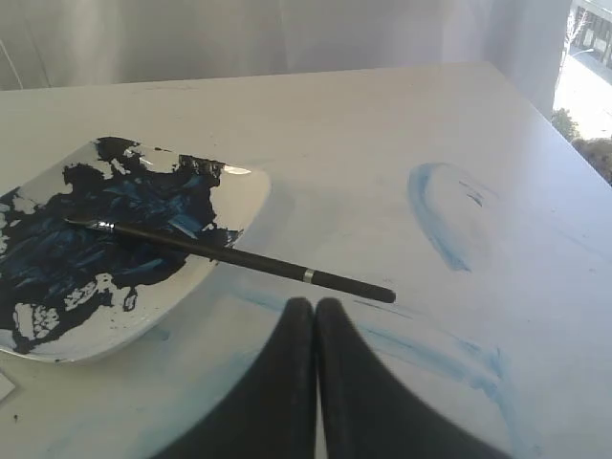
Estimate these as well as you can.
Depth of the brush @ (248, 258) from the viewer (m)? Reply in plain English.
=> Along the camera's viewing axis, the brush @ (248, 258) is 0.335 m out.
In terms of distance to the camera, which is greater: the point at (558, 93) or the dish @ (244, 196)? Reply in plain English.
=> Between the point at (558, 93) and the dish @ (244, 196), the more distant from the lens is the point at (558, 93).
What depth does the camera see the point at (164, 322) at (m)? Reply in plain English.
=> Along the camera's viewing axis, the point at (164, 322) is 0.331 m out.
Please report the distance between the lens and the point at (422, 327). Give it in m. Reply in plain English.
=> The depth at the point at (422, 327) is 0.316 m.
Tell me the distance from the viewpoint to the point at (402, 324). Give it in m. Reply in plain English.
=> The depth at the point at (402, 324) is 0.319 m.
